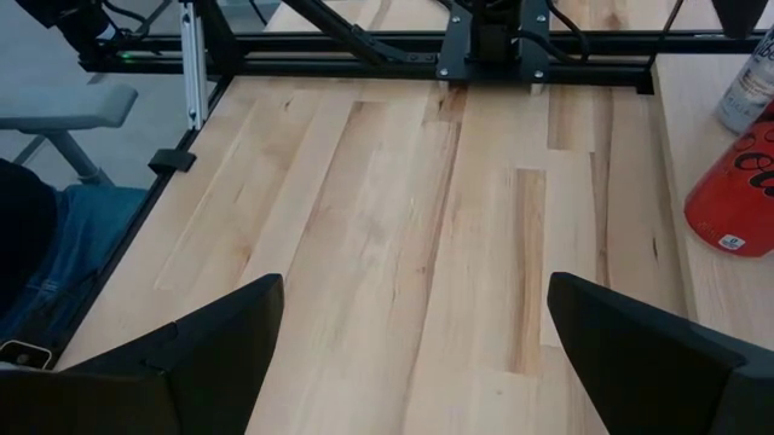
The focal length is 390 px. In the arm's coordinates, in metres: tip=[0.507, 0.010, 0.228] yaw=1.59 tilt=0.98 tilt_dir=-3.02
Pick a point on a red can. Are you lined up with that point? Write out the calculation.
Red can: pixel (739, 181)
Where the gripper would land, going straight down: (442, 417)
Offset right in the image ≈ 0.200 m
Offset up in the image ≈ 0.115 m
Image right, in the arm's axes = (cos(yaw), sin(yaw)) = (cos(1.59), sin(1.59)) = (-0.019, 1.000)
Image up, in the arm's axes = (-sin(yaw), cos(yaw)) = (-1.000, -0.019)
Move = offset right · image right + offset up · image up = 0.200 · (-0.019, 1.000) + 0.115 · (-1.000, -0.019) = (-0.119, 0.198) m
New position = tip + move = (0.507, 0.010) + (-0.119, 0.198) = (0.388, 0.208) m
Length of the move = √((-0.119)² + 0.198²) = 0.231 m
Lined up (within 0.02 m)? 0.231 ≥ 0.02, so no
